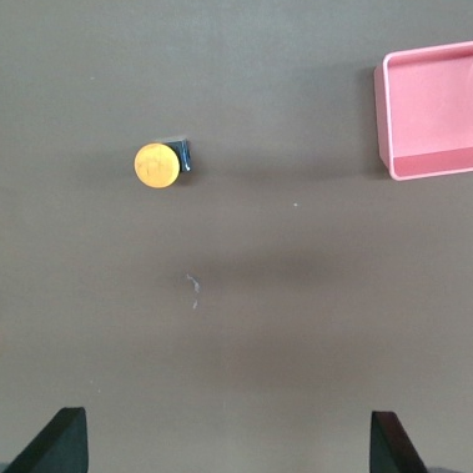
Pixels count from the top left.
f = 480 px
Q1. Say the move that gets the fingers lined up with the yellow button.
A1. Left by 3.2 in, then up by 4.1 in.

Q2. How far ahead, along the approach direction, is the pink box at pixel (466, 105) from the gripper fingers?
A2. 13.4 in.

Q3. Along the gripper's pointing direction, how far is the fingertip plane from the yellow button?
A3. 10.7 in.

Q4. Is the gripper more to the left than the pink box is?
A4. Yes.

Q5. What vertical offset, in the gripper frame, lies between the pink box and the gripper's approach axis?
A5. Up by 6.5 in.

